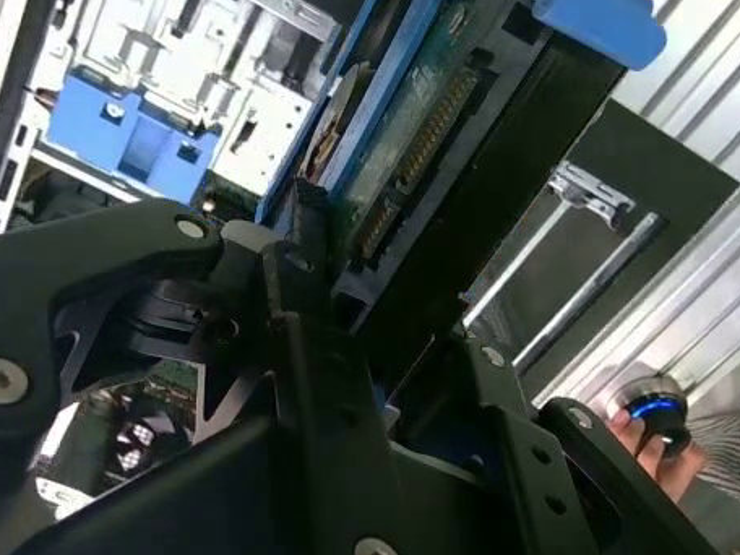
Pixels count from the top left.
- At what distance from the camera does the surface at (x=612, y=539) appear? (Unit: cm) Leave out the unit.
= 10.3
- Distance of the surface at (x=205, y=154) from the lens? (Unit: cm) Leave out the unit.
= 33.3
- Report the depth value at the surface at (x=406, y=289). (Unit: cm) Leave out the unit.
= 12.0
